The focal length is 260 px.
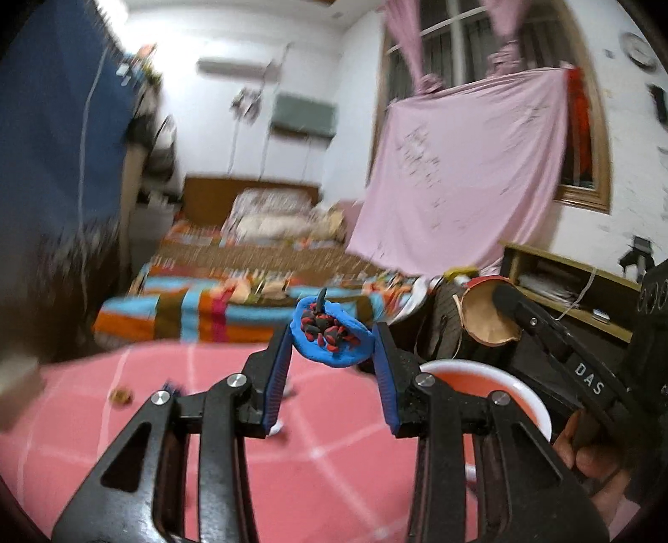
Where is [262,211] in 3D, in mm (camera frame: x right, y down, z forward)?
(-606, -513, 2119)

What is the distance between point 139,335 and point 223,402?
0.641m

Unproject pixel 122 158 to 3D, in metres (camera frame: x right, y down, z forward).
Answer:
(-1.506, -0.798, 1.259)

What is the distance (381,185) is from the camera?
184.7 cm

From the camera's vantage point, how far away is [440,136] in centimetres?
135.3

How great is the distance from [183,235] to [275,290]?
4.362 feet

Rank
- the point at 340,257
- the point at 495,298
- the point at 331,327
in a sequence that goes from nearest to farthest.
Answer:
the point at 331,327 < the point at 495,298 < the point at 340,257

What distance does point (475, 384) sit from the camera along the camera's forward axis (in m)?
0.426

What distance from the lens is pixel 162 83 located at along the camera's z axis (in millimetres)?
1707

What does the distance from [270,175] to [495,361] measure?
2.552 meters

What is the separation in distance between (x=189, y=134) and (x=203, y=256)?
1650 mm

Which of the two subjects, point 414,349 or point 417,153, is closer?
point 414,349

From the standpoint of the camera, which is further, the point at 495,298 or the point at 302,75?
the point at 302,75

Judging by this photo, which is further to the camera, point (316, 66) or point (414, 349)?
point (316, 66)

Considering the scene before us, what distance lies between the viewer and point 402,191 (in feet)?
5.491

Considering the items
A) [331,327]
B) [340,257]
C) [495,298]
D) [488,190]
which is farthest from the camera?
[340,257]

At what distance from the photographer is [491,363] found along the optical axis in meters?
0.835

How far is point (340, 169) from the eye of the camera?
2.509m

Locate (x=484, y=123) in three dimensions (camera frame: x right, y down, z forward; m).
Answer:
(0.815, -0.792, 1.060)

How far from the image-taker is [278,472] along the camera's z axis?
165mm

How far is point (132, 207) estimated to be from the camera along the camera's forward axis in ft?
5.560

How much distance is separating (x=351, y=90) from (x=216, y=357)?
9.386ft

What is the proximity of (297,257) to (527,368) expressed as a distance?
142.3 cm
